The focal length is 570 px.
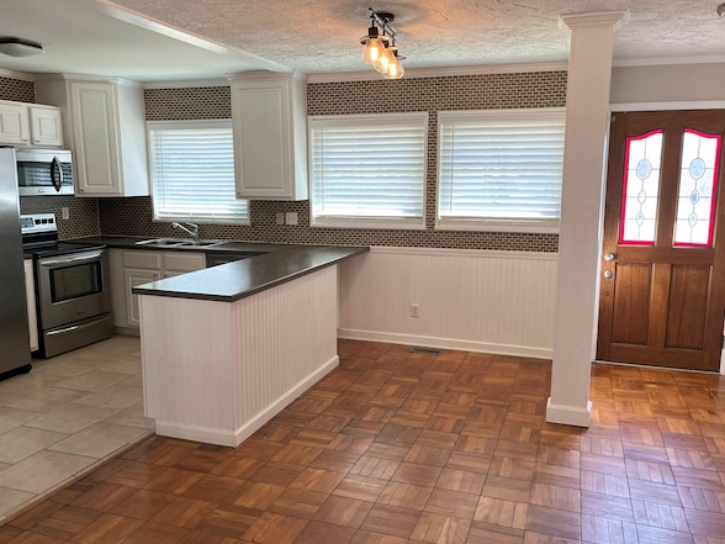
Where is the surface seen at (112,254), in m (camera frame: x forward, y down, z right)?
(5.34, -0.16, -2.33)

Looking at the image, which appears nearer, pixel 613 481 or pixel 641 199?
pixel 613 481

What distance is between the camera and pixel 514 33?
139 inches

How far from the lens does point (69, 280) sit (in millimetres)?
4884

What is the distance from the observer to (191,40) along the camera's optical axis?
3614mm

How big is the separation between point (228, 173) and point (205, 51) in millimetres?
1647

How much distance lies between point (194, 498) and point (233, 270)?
4.98 feet

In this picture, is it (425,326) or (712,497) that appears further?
(425,326)

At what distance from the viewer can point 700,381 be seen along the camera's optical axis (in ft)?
13.8

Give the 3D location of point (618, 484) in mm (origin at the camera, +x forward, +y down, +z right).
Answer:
(2794, 1048, 1265)

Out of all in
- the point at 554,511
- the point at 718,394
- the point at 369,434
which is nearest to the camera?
the point at 554,511

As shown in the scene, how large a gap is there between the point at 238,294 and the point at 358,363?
185 centimetres

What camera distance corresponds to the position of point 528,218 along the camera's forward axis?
15.4 feet

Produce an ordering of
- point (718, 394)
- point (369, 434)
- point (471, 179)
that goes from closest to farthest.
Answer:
point (369, 434) < point (718, 394) < point (471, 179)

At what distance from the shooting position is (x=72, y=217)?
5606 mm

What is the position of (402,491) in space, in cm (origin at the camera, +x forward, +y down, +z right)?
(274, 106, 19)

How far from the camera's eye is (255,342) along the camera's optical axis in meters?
3.33

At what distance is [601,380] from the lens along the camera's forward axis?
4.24 meters

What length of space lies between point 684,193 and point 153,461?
408cm

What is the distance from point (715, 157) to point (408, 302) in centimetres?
266

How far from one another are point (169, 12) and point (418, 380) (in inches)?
115

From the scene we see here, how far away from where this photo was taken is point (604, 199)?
442cm

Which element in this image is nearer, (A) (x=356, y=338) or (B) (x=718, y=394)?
(B) (x=718, y=394)
